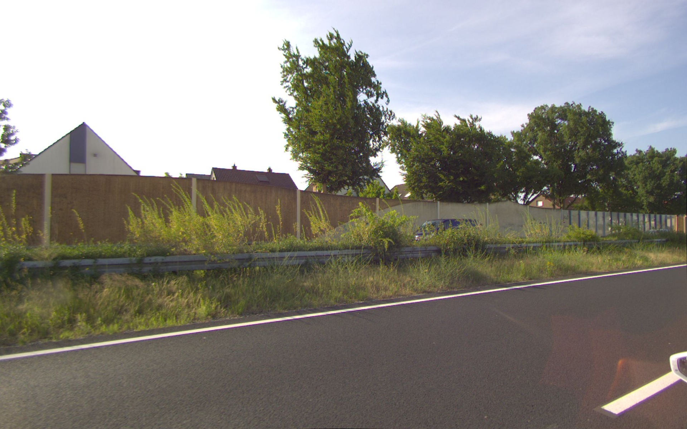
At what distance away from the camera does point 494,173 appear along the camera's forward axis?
101ft

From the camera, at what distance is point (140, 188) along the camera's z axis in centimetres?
1745

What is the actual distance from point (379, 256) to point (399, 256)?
63cm

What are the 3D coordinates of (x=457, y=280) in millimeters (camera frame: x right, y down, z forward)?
(2719, 1506, 8644)

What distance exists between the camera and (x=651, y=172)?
59154mm

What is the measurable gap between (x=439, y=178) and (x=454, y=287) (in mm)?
29026

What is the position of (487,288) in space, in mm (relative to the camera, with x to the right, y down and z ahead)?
(3067, 1488, 7633)

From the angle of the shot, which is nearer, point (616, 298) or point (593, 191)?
point (616, 298)

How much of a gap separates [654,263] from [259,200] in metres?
18.1

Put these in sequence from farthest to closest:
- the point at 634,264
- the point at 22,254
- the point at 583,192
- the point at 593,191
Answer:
the point at 583,192, the point at 593,191, the point at 634,264, the point at 22,254

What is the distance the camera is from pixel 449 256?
1021cm

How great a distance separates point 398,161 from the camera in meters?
38.6

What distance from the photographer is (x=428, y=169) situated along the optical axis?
34774 millimetres

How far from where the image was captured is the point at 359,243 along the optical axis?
939cm

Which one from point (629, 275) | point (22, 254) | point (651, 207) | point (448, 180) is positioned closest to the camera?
point (22, 254)

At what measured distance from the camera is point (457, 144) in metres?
37.7

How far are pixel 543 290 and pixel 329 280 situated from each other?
4.54 m

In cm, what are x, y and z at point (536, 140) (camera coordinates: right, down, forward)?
(2450, -950, 4528)

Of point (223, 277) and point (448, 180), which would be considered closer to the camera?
point (223, 277)

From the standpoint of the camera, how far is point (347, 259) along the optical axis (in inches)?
361

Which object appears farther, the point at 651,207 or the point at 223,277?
the point at 651,207

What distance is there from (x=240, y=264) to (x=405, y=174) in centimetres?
3003

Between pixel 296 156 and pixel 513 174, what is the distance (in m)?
27.5
